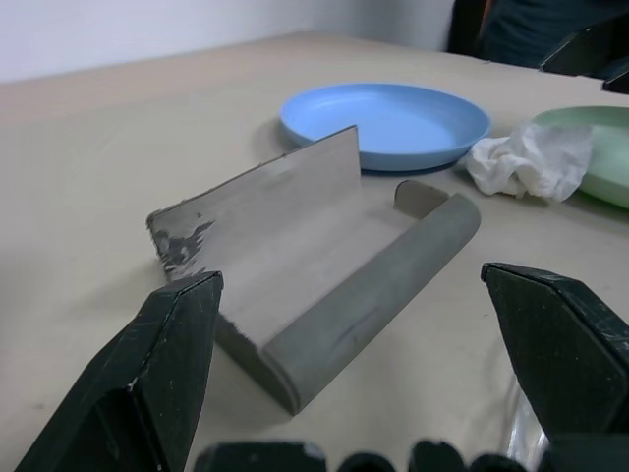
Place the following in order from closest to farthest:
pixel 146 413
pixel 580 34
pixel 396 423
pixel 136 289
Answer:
pixel 146 413 < pixel 396 423 < pixel 136 289 < pixel 580 34

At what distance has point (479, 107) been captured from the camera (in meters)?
0.342

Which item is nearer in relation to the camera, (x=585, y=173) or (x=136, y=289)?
(x=136, y=289)

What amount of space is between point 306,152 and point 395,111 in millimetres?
243

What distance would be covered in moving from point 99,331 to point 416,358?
14.0cm

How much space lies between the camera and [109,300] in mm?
187

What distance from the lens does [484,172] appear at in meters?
0.271

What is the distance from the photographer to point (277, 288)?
0.193 meters

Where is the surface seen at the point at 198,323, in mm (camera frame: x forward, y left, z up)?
(85, 25, -19)

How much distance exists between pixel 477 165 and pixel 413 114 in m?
0.140

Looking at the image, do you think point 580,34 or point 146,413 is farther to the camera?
point 580,34

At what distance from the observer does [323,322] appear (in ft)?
0.476

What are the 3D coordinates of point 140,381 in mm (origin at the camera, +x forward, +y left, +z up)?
(59, 27, -22)

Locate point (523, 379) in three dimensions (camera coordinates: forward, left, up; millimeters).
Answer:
(86, -47, -32)

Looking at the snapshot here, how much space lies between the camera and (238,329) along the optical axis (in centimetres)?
14.2

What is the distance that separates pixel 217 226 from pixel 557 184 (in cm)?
21.9

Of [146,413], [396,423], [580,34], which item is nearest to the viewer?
[146,413]

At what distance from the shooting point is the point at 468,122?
0.347 metres

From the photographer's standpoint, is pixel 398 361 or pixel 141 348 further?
pixel 398 361

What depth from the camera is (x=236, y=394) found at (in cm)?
14.8

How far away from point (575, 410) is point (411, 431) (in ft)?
0.267

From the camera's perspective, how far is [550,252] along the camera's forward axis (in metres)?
0.224

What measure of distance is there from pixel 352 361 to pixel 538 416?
0.291ft
